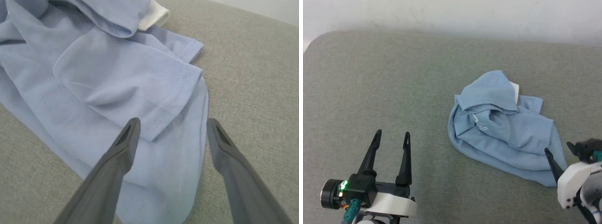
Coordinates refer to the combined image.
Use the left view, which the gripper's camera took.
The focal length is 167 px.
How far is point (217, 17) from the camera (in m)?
0.287
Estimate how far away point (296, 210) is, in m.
0.138
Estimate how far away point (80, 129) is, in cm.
14.0
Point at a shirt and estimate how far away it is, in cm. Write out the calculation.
Position in the image: (103, 78)
Endpoints: (0, 102), (208, 102)
Apparent size = 208 - 0 = 208 px
Actual size ≈ 19.9 cm
Depth = focal length · actual size / apparent size = 167 · 19.9 / 208 = 16.0 cm
